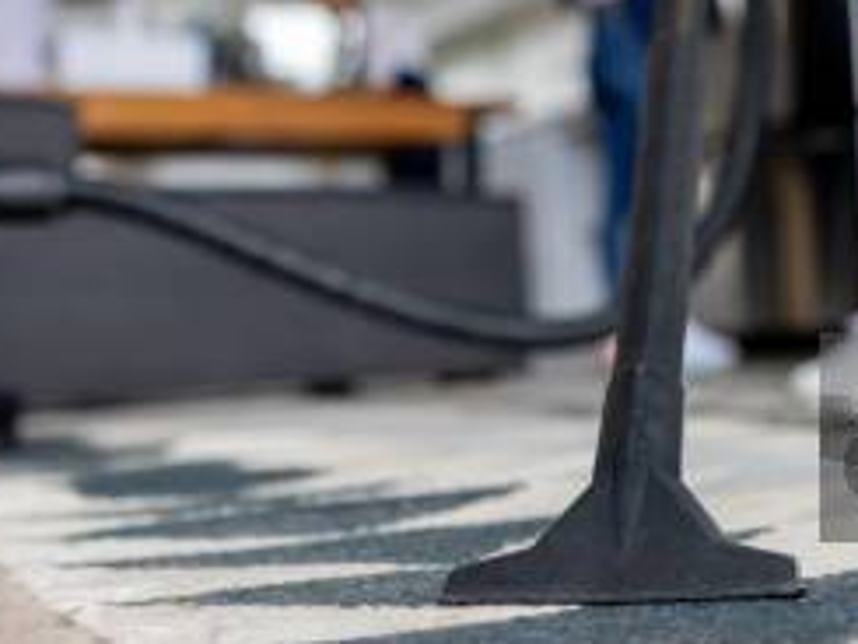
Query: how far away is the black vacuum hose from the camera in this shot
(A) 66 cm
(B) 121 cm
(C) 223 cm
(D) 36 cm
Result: (C) 223 cm
